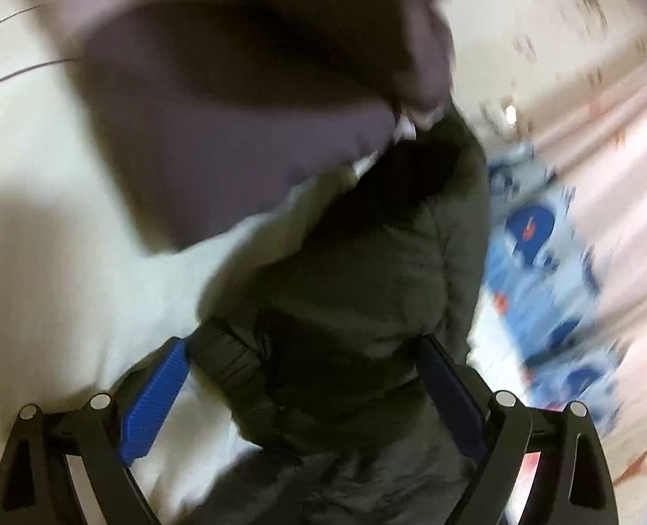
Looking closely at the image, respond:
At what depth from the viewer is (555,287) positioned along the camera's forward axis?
3.159ft

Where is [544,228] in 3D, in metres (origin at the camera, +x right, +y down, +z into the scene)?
(0.879, -0.129, 0.928)

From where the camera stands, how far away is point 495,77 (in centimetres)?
93.3

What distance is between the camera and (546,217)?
2.986 feet

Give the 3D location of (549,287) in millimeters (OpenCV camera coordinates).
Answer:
(955, 105, 978)

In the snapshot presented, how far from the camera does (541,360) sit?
3.508 feet

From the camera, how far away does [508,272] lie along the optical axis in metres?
1.036

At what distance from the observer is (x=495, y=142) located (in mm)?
1056

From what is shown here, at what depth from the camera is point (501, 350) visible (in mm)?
976

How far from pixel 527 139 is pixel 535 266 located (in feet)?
1.711

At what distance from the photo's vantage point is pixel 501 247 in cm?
101.9

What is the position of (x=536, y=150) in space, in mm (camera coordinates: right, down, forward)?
(871, -444, 903)

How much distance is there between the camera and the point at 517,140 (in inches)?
39.18
